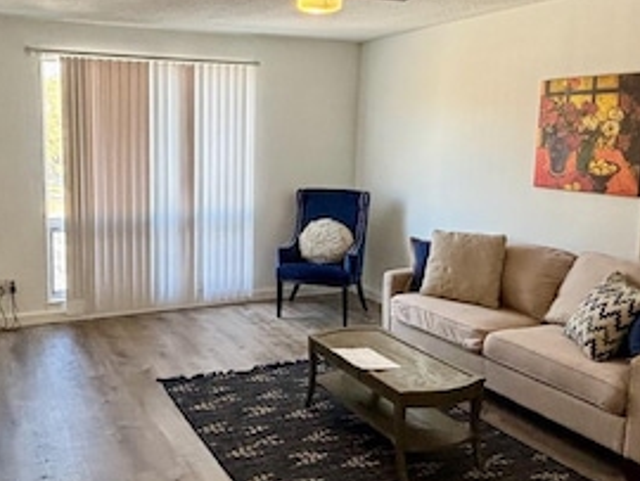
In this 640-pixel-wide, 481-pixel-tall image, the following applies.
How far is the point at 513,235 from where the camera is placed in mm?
4595

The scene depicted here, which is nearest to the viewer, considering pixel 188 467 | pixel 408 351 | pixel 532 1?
pixel 188 467

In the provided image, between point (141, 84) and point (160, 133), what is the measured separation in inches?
16.8

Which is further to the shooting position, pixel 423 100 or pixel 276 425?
pixel 423 100

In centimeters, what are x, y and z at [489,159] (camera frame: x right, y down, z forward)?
(115, -59, 473)

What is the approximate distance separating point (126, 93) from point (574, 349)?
3.49 m

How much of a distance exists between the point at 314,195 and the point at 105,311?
2031 millimetres

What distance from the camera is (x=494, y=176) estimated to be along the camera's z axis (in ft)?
15.4

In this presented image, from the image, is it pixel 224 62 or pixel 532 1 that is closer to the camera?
pixel 532 1

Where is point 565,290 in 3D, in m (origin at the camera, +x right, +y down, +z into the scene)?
(1.38, 0.28, 3.99)

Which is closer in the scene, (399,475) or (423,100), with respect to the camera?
(399,475)

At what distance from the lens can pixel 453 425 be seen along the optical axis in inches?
124

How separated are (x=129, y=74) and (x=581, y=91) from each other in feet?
10.3

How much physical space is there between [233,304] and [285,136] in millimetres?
1578

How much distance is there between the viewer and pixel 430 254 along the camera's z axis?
4429mm

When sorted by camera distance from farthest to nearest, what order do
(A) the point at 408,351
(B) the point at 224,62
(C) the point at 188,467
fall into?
(B) the point at 224,62 → (A) the point at 408,351 → (C) the point at 188,467

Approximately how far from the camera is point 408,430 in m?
3.03

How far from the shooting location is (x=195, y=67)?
4.98 meters

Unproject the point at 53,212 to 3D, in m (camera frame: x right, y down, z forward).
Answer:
(-2.13, -0.23, 4.63)

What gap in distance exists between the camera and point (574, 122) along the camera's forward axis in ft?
13.6

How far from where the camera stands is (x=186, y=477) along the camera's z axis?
277cm

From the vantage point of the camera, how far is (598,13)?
3971mm

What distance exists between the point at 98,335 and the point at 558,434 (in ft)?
9.98
